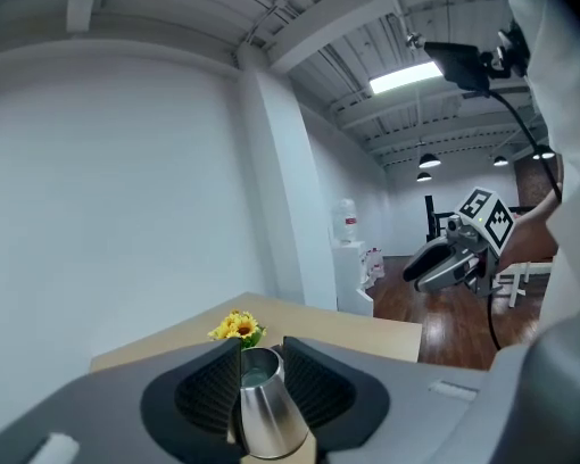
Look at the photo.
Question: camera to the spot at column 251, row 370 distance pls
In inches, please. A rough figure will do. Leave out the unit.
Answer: 9

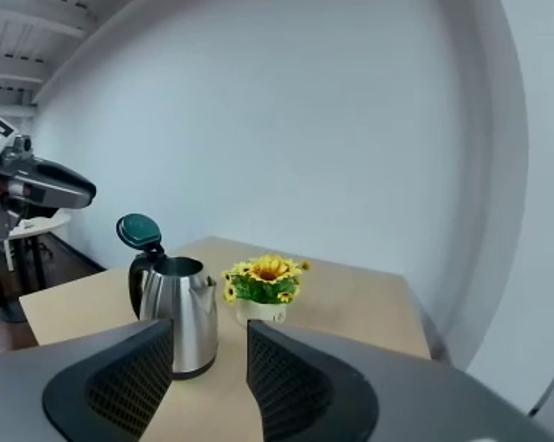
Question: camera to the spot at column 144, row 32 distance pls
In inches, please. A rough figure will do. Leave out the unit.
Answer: 48

